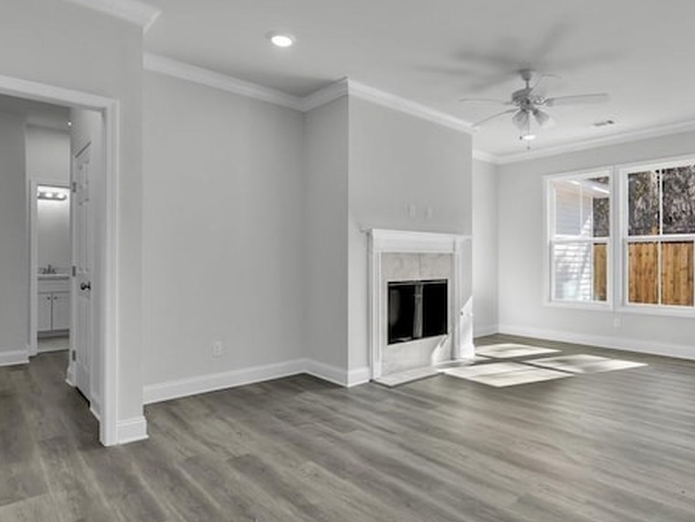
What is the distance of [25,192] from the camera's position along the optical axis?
602cm

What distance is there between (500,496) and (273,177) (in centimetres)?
350

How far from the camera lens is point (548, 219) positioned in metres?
6.85

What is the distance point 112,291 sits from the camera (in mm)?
3250

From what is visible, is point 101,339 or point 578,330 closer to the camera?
point 101,339

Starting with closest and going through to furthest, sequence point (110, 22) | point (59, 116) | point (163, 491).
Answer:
point (163, 491), point (110, 22), point (59, 116)

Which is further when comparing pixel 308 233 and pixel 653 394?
pixel 308 233

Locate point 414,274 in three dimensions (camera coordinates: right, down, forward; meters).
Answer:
(0.72, 0.15, 5.18)

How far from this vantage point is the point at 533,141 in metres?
6.52

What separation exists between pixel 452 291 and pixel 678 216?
2.91 metres

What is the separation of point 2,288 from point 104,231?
3.41 meters

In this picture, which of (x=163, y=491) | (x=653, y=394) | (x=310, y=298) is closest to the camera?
(x=163, y=491)

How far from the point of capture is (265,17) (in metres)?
3.40

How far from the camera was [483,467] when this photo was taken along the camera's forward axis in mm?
2747

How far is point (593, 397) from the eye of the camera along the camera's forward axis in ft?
13.1

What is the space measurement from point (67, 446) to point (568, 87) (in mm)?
4841

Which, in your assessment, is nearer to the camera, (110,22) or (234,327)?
(110,22)

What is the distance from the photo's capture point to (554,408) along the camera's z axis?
372cm

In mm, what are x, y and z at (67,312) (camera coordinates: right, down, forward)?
(-3960, 727, 7590)

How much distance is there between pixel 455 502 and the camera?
2.36 m

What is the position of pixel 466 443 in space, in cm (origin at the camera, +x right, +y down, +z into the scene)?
(76, 116, 309)

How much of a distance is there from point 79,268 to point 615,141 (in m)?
6.18

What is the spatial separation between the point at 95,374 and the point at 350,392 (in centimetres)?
195
